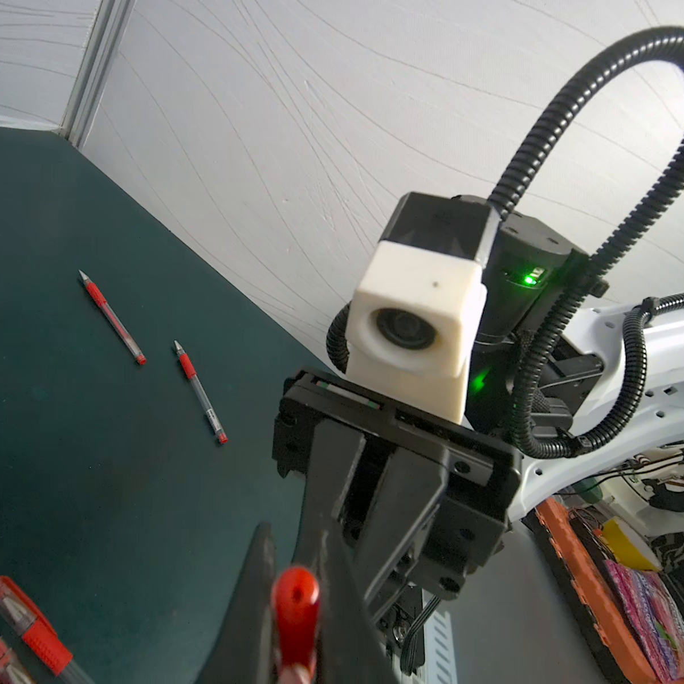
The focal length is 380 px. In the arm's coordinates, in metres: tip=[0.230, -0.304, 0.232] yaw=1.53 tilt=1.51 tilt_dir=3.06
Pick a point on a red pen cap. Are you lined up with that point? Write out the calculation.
Red pen cap: pixel (296, 597)
Where the gripper would land if it went straight down: below the picture
Offset right in the picture ≈ -0.008 m
Offset up in the picture ≈ -0.019 m (as if seen from straight overhead; perspective puts the point's pixel above the landing spot)
Picture right, in the arm's axes = (cos(yaw), sin(yaw)) = (cos(1.53), sin(1.53)) = (0.041, 0.999)
Picture up, in the arm's axes = (-sin(yaw), cos(yaw)) = (-0.999, 0.041)
Move = offset right · picture right + offset up · picture up = -0.008 · (0.041, 0.999) + (-0.019) · (-0.999, 0.041) = (0.019, -0.009) m
Goal = tip + move = (0.230, -0.304) + (0.019, -0.009) = (0.249, -0.313) m
Distance to move = √(0.019² + (-0.009)²) = 0.021 m
Lined up (within 0.02 m)? 0.021 ≥ 0.02, so no
